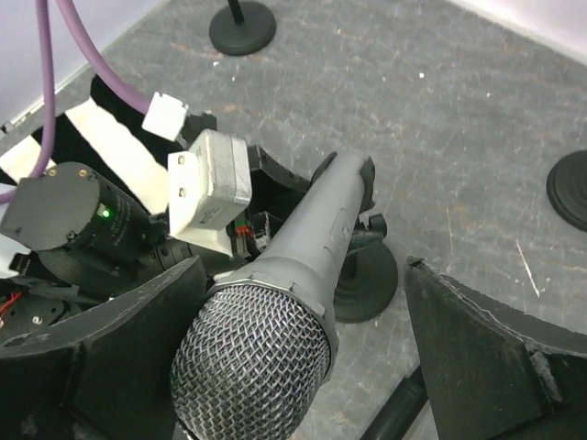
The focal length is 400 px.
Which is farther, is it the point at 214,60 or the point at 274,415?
the point at 214,60

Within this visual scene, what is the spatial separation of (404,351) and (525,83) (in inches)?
16.08

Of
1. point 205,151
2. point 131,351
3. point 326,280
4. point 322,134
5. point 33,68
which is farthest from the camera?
point 33,68

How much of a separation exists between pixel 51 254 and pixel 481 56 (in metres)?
0.599

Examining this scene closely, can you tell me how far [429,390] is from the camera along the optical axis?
119mm

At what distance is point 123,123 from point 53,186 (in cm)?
38.5

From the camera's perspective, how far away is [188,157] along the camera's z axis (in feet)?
0.668

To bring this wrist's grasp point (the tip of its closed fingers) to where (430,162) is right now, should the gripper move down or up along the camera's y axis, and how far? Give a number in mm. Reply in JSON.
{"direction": "up", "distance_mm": 93}

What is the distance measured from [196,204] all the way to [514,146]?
18.41 inches

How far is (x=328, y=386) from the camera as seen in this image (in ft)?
1.426

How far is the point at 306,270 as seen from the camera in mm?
151

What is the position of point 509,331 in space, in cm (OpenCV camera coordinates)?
(4.4, 2.3, 7.9)

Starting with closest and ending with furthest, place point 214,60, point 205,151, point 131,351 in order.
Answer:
point 131,351 < point 205,151 < point 214,60

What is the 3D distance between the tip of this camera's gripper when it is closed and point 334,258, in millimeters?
31

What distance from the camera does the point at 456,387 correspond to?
96mm

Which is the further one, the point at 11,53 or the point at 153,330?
the point at 11,53

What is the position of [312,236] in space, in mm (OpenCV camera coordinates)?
(9, 8, 179)

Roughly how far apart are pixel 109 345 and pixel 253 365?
3.9 centimetres

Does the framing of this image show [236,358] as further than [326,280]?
No

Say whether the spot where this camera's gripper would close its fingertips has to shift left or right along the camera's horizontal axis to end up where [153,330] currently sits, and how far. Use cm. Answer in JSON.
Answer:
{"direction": "left", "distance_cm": 3.9}

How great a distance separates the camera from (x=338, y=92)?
0.586 meters

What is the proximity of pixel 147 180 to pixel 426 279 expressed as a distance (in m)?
0.485

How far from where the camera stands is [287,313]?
0.119m

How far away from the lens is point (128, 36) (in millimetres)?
699

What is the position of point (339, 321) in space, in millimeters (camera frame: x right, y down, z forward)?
(54, 118, 458)

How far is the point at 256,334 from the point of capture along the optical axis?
0.111 meters

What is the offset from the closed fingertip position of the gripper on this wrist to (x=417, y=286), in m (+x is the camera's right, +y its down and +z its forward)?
(0.037, 0.005, -0.020)
